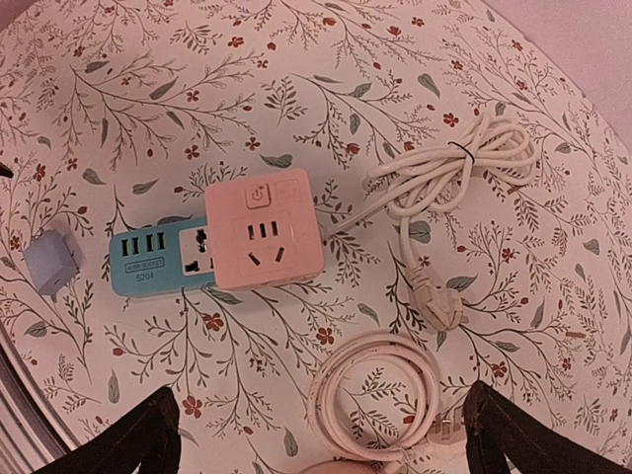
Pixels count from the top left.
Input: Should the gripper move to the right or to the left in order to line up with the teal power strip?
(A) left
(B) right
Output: (A) left
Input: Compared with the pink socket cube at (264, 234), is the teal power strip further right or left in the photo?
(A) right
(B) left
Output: (B) left
